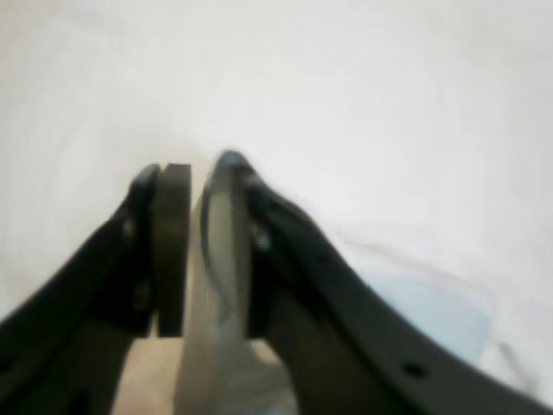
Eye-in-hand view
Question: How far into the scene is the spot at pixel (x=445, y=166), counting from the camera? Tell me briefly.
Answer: Roughly 16 cm from the viewpoint.

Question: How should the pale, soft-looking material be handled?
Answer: Grip gently and avoid snagging it.

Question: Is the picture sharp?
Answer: No, the picture is quite blurry.

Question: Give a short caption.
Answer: Dark gripper jaws by pale surfaces

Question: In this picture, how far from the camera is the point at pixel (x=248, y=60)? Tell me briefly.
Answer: Looks like 19 cm.

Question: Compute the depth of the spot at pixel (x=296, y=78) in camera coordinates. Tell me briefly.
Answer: The camera is 18 cm from the spot at pixel (x=296, y=78).

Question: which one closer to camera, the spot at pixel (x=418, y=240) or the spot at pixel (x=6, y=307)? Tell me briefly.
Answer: The spot at pixel (x=418, y=240), I think.

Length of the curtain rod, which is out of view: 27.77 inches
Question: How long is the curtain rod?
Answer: The curtain rod is 27.77 inches long.

